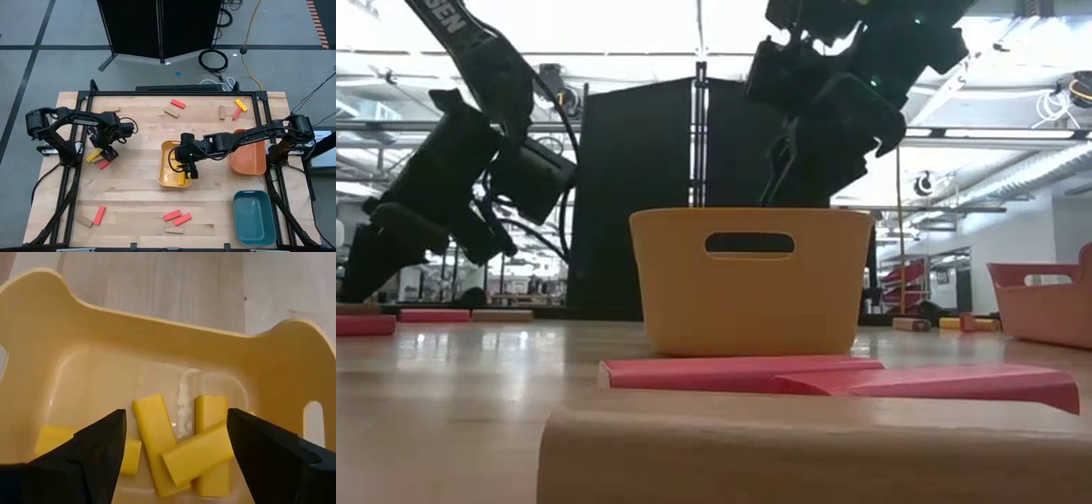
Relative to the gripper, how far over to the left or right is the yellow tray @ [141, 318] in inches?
Left by 0.8 inches.
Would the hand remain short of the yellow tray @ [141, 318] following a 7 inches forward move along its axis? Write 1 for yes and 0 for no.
0
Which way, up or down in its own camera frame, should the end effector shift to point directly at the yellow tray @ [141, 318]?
Up.
